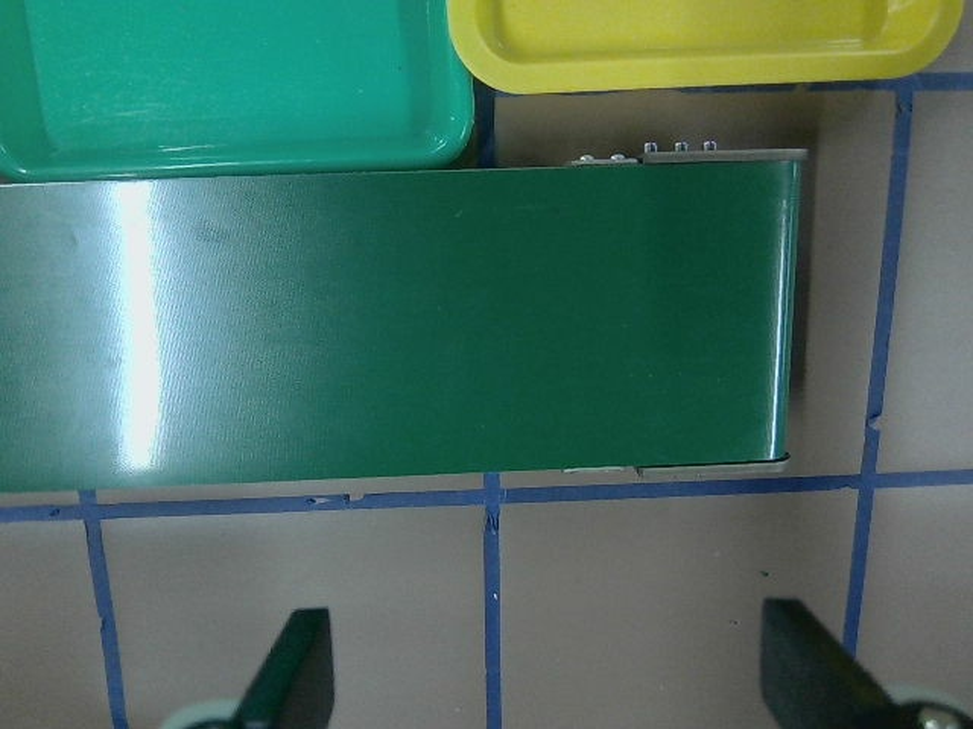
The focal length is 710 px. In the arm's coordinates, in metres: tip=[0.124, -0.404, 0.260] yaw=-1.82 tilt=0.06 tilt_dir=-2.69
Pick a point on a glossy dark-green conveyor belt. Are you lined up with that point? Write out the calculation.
Glossy dark-green conveyor belt: at (231, 330)
Where the gripper would land: (499, 420)
Gap right in the picture ≈ -0.127 m
Gap up in the picture ≈ 0.050 m
Picture right, in the arm's axes = (cos(yaw), sin(yaw)) = (cos(-1.82), sin(-1.82)) = (-0.247, -0.969)
Picture up, in the arm's axes = (-sin(yaw), cos(yaw)) = (0.969, -0.247)
Move = gap right · picture right + gap up · picture up = -0.127 · (-0.247, -0.969) + 0.050 · (0.969, -0.247) = (0.080, 0.111) m
Target = tip + move = (0.124, -0.404) + (0.080, 0.111) = (0.204, -0.293) m
Length of the move = √(0.080² + 0.111²) = 0.137 m
Lined up (within 0.02 m)? 0.137 ≥ 0.02, so no
